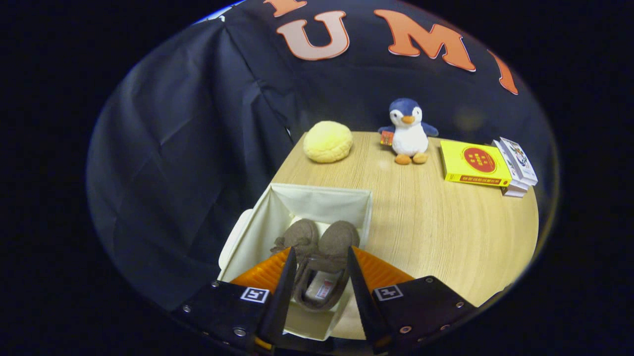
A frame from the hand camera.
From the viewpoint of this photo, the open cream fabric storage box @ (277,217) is 32.4cm away.
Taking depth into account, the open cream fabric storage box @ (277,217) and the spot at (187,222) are 51.3cm apart.
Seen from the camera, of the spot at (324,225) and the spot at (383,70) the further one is the spot at (383,70).
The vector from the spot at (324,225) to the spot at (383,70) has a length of 66.4cm.
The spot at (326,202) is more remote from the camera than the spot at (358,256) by 16.3cm.
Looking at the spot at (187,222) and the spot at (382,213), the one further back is the spot at (187,222).
